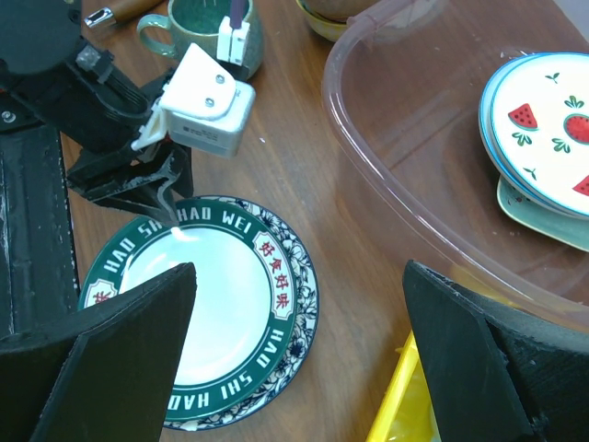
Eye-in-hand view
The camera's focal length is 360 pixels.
If the gripper must move toward the teal mug, should it shift right or left in this view?
Left
If the teal mug were pushed directly away from the centre of the photo, which way would it move in the image, right or left?
Left
